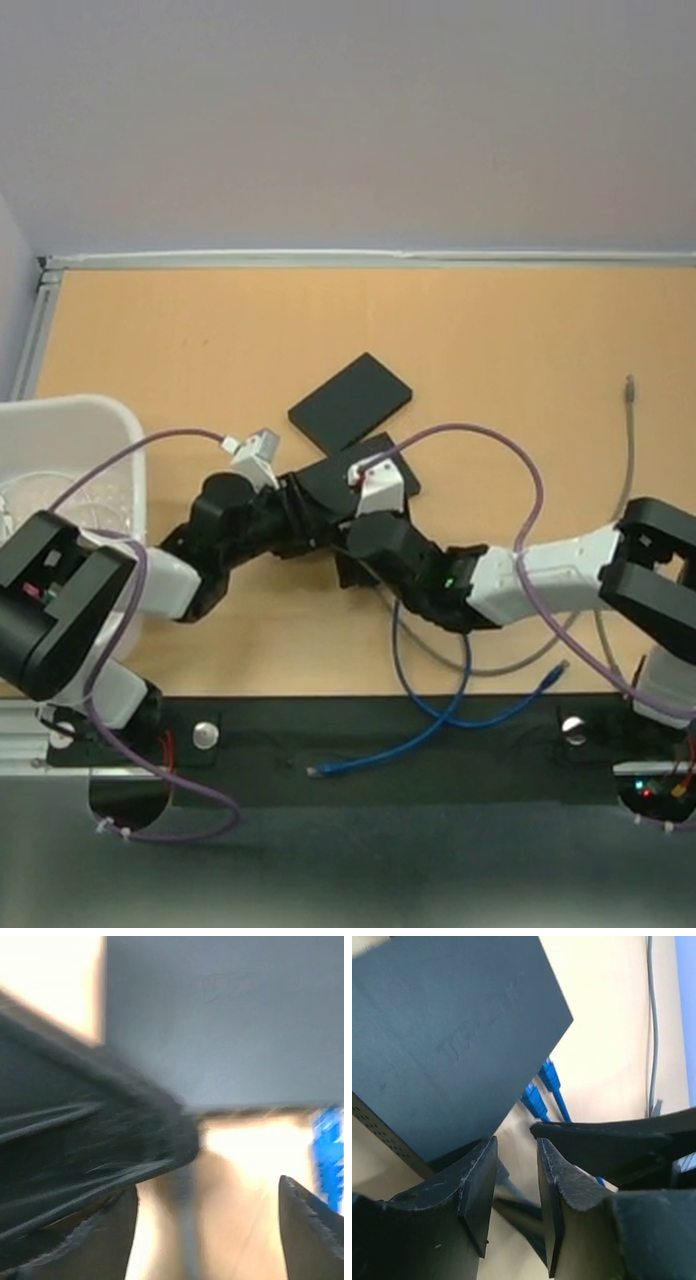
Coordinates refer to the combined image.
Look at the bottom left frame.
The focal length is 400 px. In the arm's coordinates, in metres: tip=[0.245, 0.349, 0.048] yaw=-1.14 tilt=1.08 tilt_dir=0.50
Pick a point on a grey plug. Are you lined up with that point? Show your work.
Grey plug: pixel (187, 1195)
Spot straight below the gripper: (214, 1192)
Error right in the image ~ -0.012 m
Error up in the image ~ -0.001 m
Image right, in the arm's axes = (cos(yaw), sin(yaw)) = (cos(-1.14), sin(-1.14)) = (0.418, -0.909)
Image up, in the arm's axes = (-sin(yaw), cos(yaw)) = (0.909, 0.418)
Move = error right * image right + error up * image up = -0.012 * (0.418, -0.909) + (-0.001) * (0.909, 0.418) = (-0.006, 0.010) m
Goal = tip + move = (0.245, 0.349) + (-0.006, 0.010) = (0.239, 0.359) m
Distance to move = sqrt((-0.006)**2 + 0.010**2) = 0.012 m
Lined up (within 0.02 m)? 0.012 < 0.02, so yes
